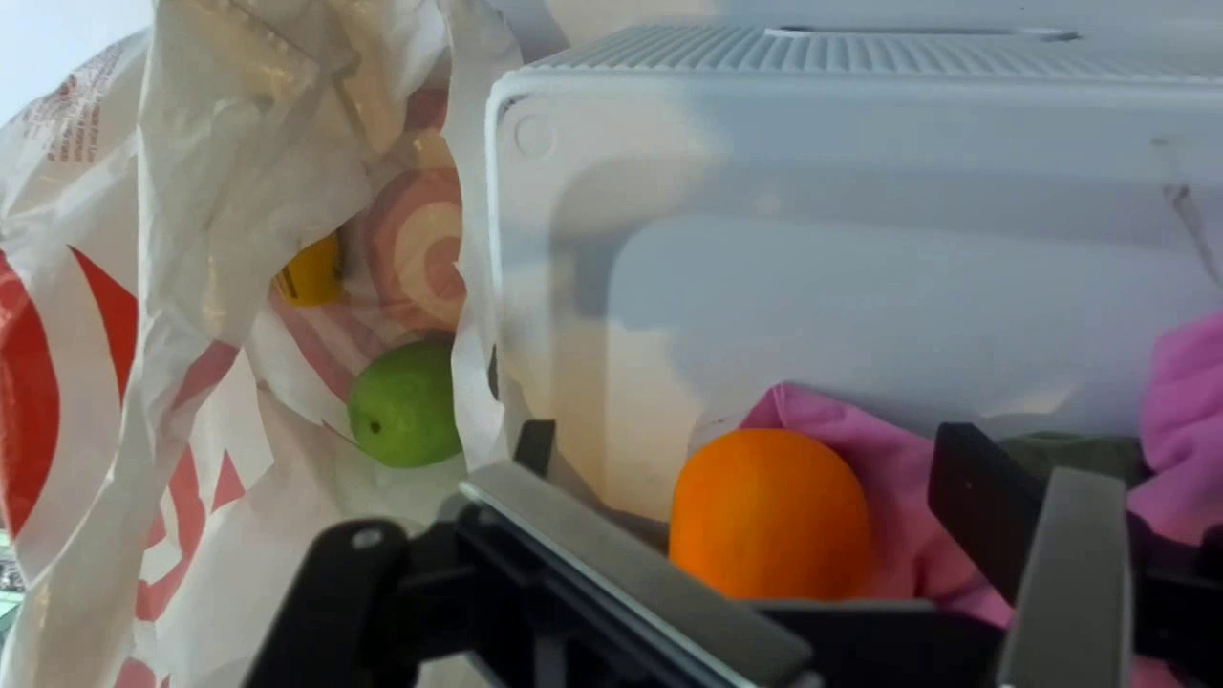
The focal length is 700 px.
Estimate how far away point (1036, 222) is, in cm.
19.4
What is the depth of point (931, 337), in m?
0.220
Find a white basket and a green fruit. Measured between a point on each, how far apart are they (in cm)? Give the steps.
White basket: pixel (811, 287), depth ≈ 22.4 cm
Green fruit: pixel (406, 404), depth ≈ 39.7 cm
Difference across the image ≈ 18.8 cm
Depth difference = 39.7 − 22.4 = 17.3 cm
Total distance = √(difference across the image² + depth difference²) = √(18.8² + 17.3²) = 25.5 cm
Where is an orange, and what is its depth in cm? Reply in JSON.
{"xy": [769, 517], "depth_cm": 20.0}
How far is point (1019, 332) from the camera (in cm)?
21.1
